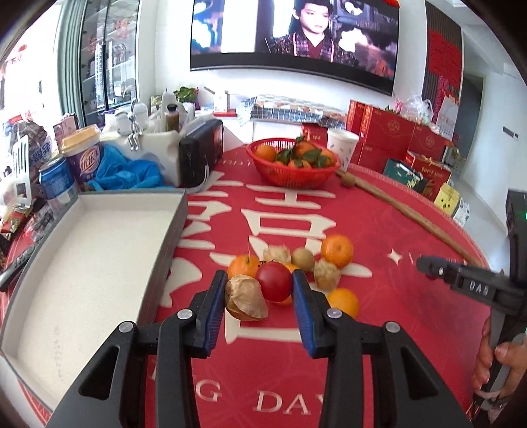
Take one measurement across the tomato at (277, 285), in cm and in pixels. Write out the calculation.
Real size ≈ 2.6 cm
Edges: (267, 261), (284, 300)
Size in the image = √((284 − 267)² + (300 − 261)²) = 43 px
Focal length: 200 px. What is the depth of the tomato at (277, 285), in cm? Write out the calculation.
Depth = focal length × real size / size in the image = 200 × 2.6 / 43 = 12.1 cm
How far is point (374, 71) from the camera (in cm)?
119.1
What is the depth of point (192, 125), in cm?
31.4
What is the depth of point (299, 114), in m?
1.34
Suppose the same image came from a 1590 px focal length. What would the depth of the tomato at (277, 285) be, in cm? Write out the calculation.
Depth = focal length × real size / size in the image = 1590 × 2.6 / 43 = 96.1 cm
